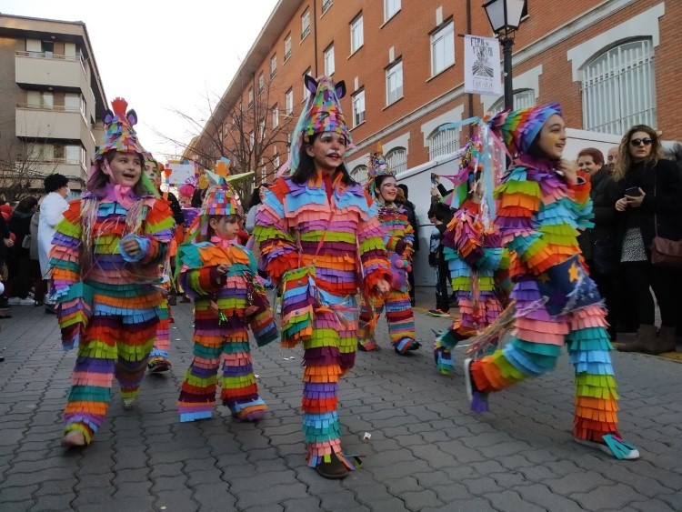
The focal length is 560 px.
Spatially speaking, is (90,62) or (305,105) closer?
(305,105)

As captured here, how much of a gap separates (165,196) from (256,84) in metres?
18.4

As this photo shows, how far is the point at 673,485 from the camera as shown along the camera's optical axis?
270 centimetres

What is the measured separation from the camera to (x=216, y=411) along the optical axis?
417cm

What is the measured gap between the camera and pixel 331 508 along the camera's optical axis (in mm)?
2555

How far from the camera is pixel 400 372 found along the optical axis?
210 inches

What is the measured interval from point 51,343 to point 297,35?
23.5 m

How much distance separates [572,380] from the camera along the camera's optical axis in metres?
4.80

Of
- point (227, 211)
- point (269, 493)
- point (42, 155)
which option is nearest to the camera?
point (269, 493)

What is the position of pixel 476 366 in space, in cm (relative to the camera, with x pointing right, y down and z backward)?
(82, 67, -342)

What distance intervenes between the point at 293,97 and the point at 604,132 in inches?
753

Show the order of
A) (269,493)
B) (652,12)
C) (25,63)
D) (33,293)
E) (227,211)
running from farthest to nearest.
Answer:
1. (25,63)
2. (33,293)
3. (652,12)
4. (227,211)
5. (269,493)

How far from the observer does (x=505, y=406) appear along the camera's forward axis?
162 inches

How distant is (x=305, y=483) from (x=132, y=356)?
1.58 m

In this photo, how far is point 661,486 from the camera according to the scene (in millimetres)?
2691

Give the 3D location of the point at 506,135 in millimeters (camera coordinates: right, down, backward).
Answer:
(1028, -744, -3486)

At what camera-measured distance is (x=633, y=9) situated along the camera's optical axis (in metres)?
10.5

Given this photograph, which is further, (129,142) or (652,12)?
(652,12)

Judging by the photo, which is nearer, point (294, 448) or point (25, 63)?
point (294, 448)

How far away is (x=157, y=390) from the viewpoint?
4824 millimetres

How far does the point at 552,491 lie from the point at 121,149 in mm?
3236

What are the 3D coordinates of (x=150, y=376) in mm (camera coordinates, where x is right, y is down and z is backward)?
(-1804, 1145, -5328)

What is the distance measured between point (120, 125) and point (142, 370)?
170 cm
